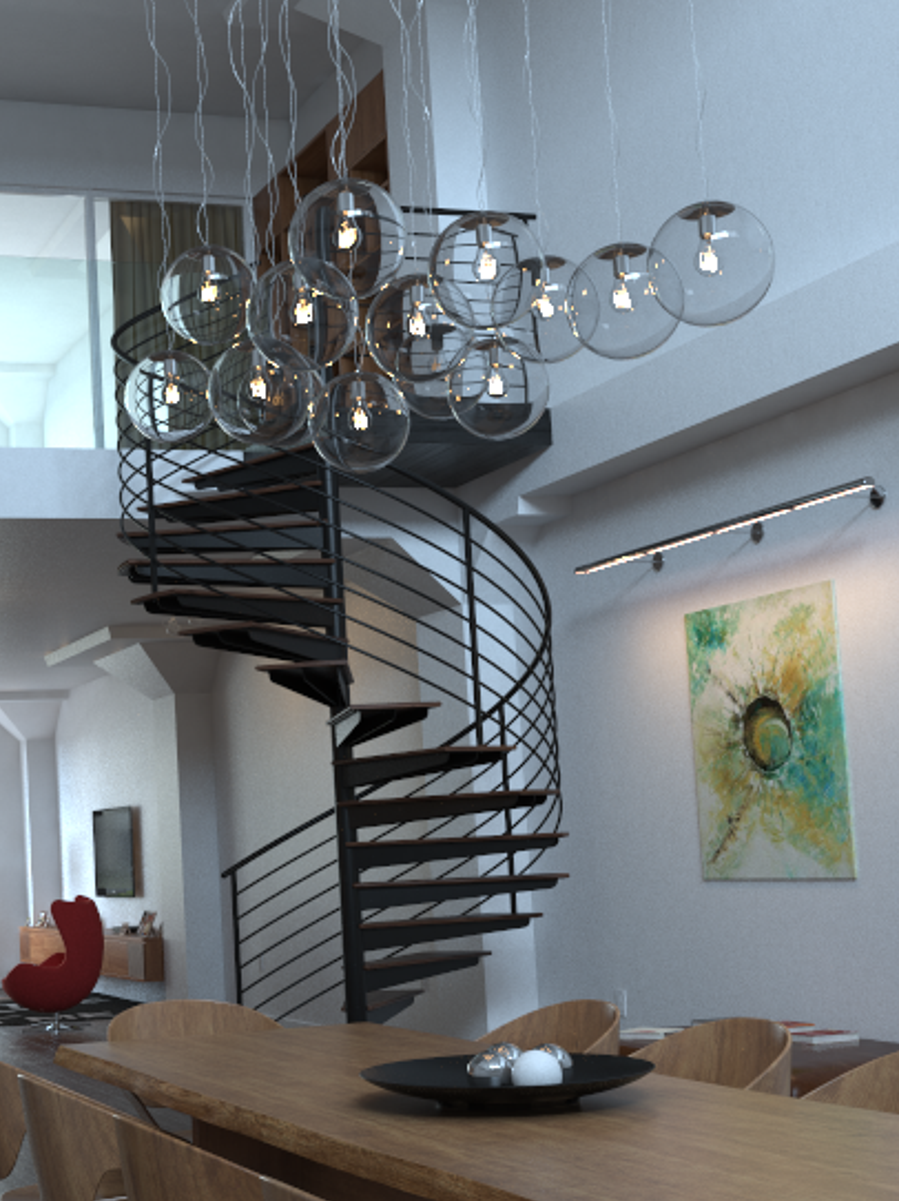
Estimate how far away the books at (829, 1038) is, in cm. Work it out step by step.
Edge pixels: (791, 1037), (860, 1040)
True size: about 26.7 cm
Apparent size = sqrt((860 - 791)^2 + (1040 - 1037)^2) = 69 px
Focal length: about 1960 px
Distance from the camera = focal length * true size / apparent size = 1960 * 26.7 / 69 = 758.4 cm
